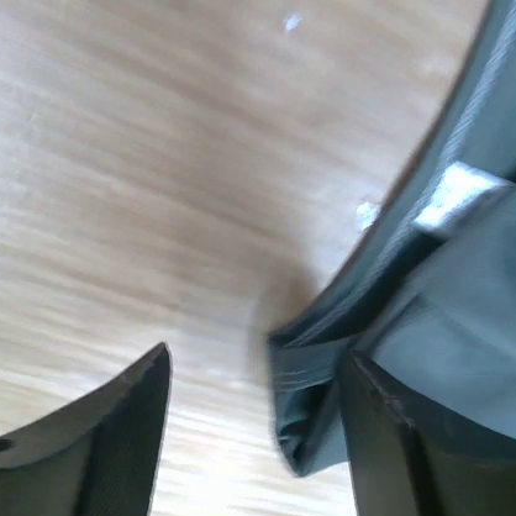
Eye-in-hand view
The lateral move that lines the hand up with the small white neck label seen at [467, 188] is 2.6 inches right.
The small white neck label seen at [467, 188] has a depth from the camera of 6.1 inches.
